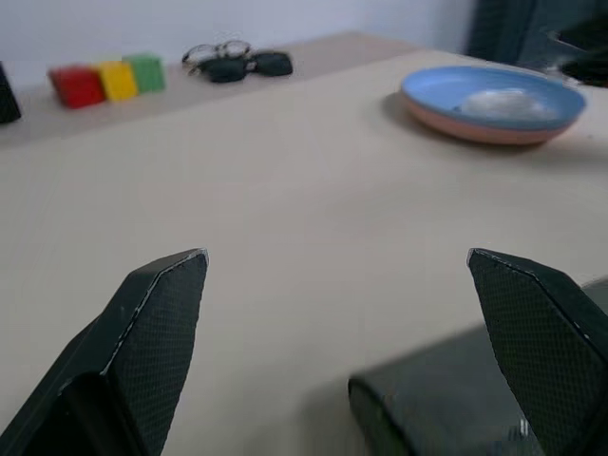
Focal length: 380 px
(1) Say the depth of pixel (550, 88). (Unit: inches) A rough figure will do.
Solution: 17 in
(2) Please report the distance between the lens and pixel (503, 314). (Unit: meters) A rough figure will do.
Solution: 0.09 m
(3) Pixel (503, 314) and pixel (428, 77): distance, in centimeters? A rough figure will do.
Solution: 47 cm
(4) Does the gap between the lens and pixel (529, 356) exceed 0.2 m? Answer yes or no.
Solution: No
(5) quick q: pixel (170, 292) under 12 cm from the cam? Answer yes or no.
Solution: Yes
